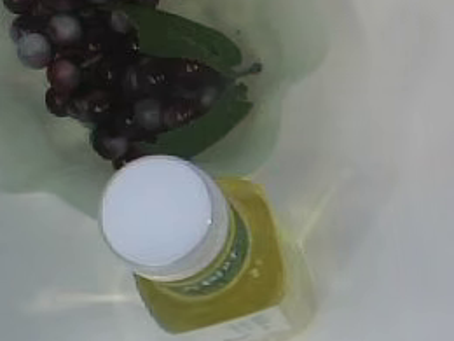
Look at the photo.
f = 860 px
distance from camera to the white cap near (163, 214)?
roughly 28.1 centimeters

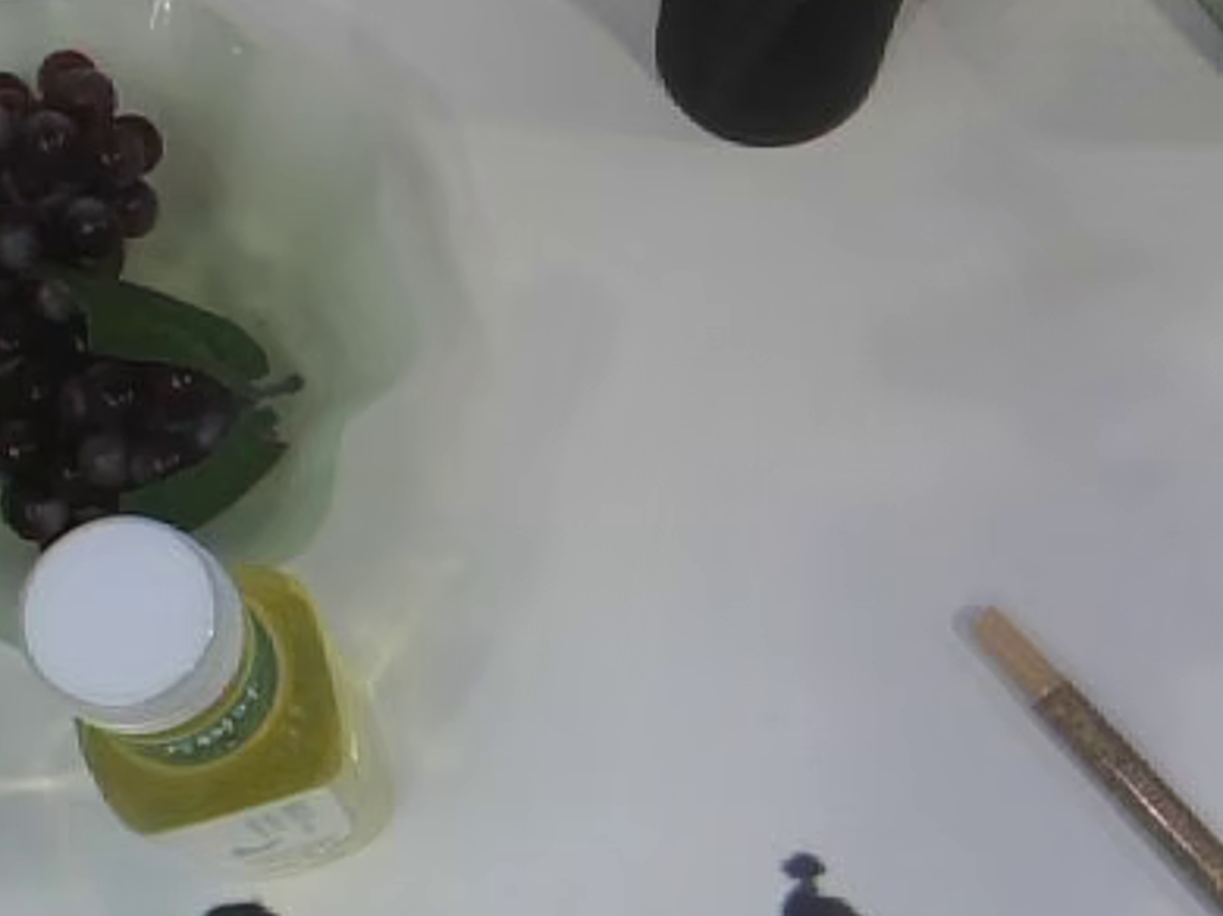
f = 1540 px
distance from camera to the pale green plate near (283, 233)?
roughly 52.3 centimeters

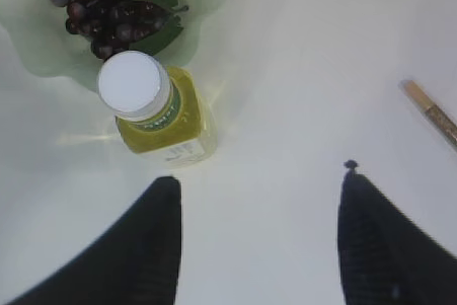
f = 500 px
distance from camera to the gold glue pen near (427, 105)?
roughly 48.3 centimeters

